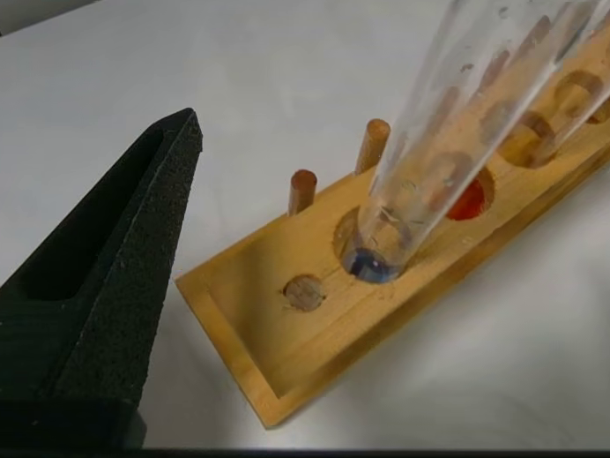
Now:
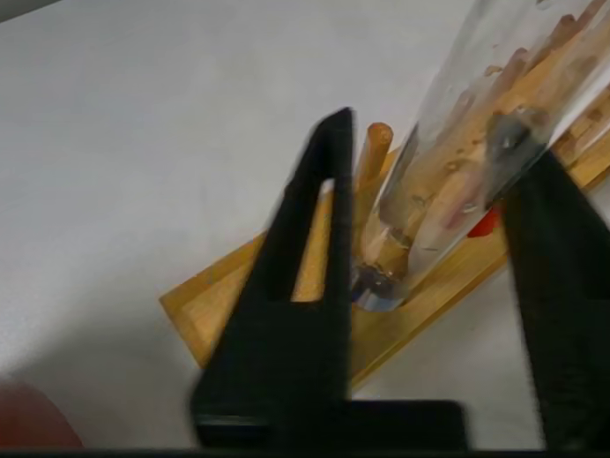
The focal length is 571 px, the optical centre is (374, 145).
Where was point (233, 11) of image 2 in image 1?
[243, 17]
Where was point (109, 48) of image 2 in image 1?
[127, 50]
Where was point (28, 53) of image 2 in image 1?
[52, 55]
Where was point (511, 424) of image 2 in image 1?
[502, 401]
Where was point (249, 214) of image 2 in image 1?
[258, 206]
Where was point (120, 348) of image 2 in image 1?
hidden
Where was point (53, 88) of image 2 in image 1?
[75, 88]
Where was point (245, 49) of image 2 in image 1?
[255, 53]
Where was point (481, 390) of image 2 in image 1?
[475, 369]
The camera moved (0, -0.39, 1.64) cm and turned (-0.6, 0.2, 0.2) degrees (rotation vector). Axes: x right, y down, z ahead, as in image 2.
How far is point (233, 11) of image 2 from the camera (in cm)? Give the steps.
Match in image 1: (243, 17)
Lens distortion: small
Without the rotation = (243, 17) rotated by (0.6, -0.2, -0.2) degrees = (240, 11)
Shift in x = 240 - 233 = 7 px, too small to triangulate
Depth by eye ≈ 28.3 cm
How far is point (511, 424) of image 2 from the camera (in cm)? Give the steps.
Match in image 1: (502, 401)
Lens distortion: small
Without the rotation = (502, 401) rotated by (0.6, -0.2, -0.2) degrees = (500, 393)
Shift in y = 393 - 424 = -31 px
Pixels from centre = 393 - 145 = 248 px
Depth = (focal length * move down - pixels from centre * move ahead) / shift = (571 * (-0.39) - 248 * 1.64) / (-31) = (-222.69 - 406.72) / (-31) = -629.41 / (-31) = 20.3 cm
